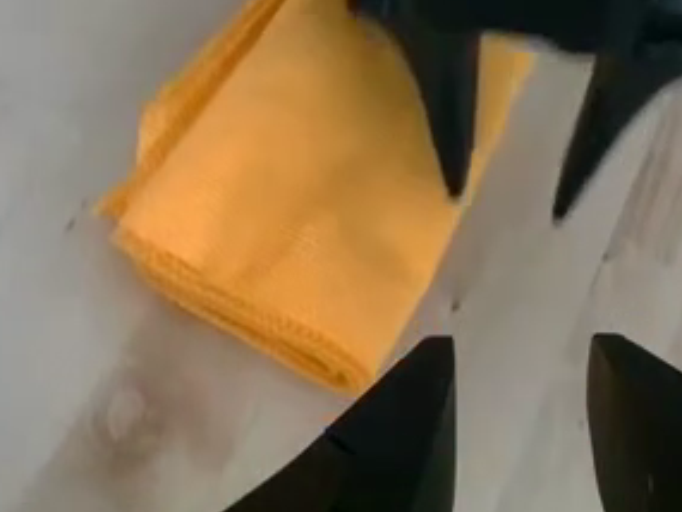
* **measured depth of the folded orange towel at (295, 190):** 250 millimetres
* **the spot at (77, 460) compared to the spot at (441, 486), nearer:** The spot at (441, 486)
* **Distance (the spot at (104, 479), the folded orange towel at (295, 190)):** 104 millimetres
